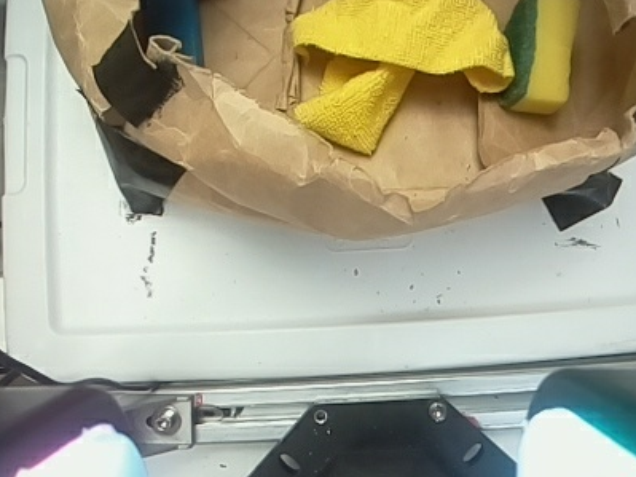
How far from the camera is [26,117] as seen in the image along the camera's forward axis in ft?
0.976

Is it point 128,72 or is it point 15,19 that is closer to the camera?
point 128,72

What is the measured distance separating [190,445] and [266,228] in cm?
12.5

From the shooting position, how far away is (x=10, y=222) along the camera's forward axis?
29.2 centimetres

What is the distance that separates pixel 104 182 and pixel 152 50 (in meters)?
0.142

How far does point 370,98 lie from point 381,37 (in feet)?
0.098

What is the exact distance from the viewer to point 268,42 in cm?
29.5

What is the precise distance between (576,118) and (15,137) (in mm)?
316

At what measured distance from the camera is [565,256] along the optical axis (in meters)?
0.288

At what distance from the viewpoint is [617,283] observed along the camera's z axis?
0.286 meters

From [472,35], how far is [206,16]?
0.149 m

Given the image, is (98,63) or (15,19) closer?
(98,63)

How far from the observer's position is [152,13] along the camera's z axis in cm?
28.5

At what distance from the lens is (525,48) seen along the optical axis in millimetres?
262

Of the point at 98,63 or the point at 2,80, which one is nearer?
the point at 98,63

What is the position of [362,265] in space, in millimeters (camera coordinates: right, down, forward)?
(24, 15, 289)

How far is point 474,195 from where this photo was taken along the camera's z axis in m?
0.186

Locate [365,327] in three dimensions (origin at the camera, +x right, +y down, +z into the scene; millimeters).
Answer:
(26, 48, 286)

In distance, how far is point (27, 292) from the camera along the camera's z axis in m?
0.289

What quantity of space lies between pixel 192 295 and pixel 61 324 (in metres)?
0.076

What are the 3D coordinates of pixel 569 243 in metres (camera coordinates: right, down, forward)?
(0.139, 0.003, 0.288)
